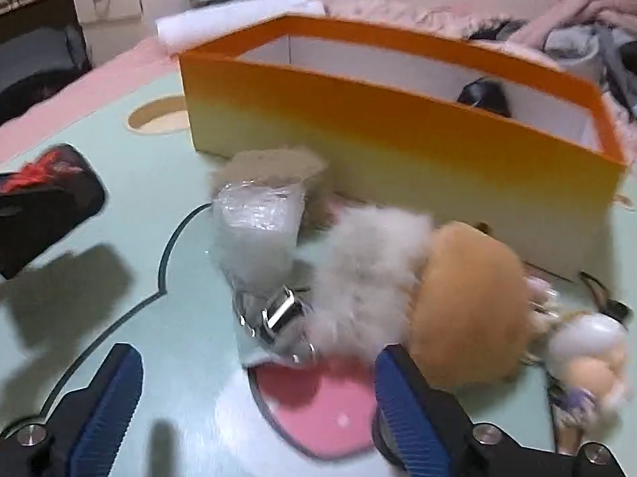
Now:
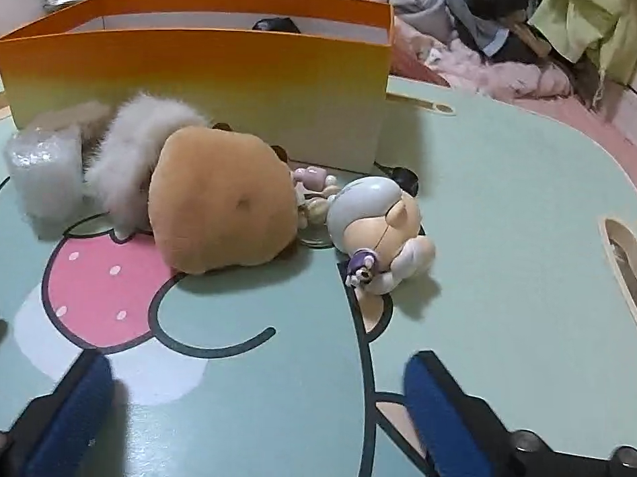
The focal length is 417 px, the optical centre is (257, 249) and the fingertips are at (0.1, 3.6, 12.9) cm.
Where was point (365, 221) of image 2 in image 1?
[588, 360]
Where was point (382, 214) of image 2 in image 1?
[604, 356]
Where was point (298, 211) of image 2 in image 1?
[529, 329]
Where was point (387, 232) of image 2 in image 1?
[604, 374]
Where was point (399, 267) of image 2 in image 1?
[606, 410]
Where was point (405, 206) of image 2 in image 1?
[625, 353]
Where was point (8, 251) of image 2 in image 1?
[200, 313]
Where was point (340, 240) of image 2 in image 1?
[556, 368]
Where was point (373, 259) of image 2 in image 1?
[590, 401]
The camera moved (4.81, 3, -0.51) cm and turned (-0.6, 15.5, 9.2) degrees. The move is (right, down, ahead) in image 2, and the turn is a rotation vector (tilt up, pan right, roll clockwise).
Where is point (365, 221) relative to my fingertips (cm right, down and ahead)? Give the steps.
In image 1: (588, 360)
Lens distortion: too large to triangulate
Estimated depth ≈ 13.0 cm
Right of the camera = (x − centre x) × depth / focal length = (365 − 257) × 13.0 / 417 = 3.4 cm
Down from the camera = (y − centre y) × depth / focal length = (221 − 249) × 13.0 / 417 = -0.9 cm
Offset = (right, down, depth) − fingertips = (3.4, -0.9, 13.0) − (0.1, 3.6, 12.9) = (3.3, -4.5, 0.1) cm
Between the fingers? no
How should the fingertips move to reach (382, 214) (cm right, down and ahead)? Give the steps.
In image 1: (604, 356)
Lens distortion: too large to triangulate
Estimated depth ≈ 12.9 cm
Right of the camera = (x − centre x) × depth / focal length = (382 − 257) × 12.9 / 417 = 3.9 cm
Down from the camera = (y − centre y) × depth / focal length = (214 − 249) × 12.9 / 417 = -1.1 cm
Offset = (right, down, depth) − fingertips = (3.9, -1.1, 12.9) − (0.1, 3.6, 12.9) = (3.8, -4.7, 0.0) cm
Between the fingers? no
